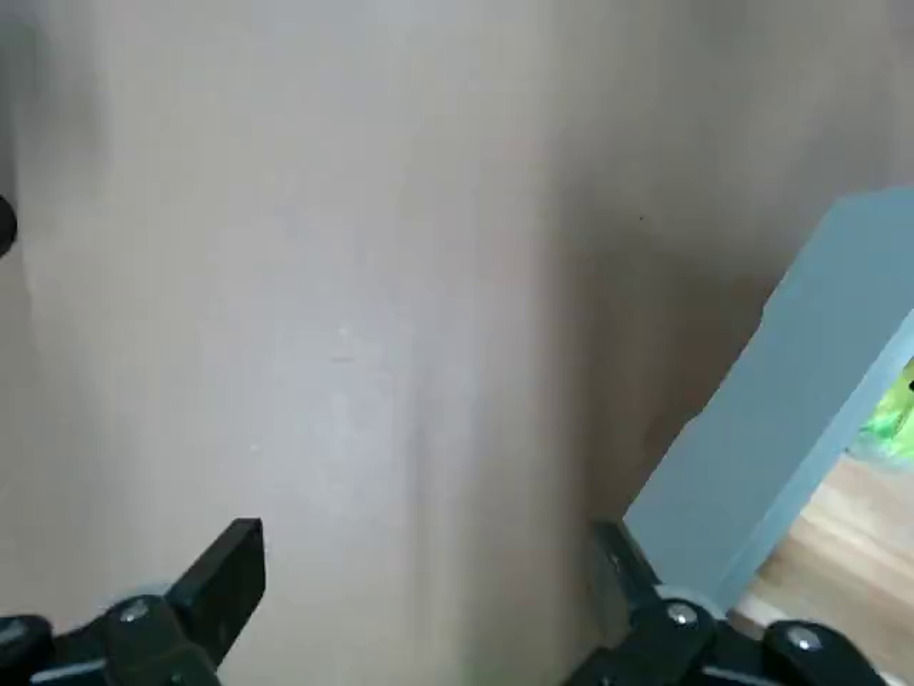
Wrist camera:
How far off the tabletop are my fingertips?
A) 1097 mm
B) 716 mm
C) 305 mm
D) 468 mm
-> D
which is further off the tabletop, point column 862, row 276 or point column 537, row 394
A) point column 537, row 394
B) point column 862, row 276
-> B
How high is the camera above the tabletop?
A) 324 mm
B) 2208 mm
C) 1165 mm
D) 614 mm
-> D
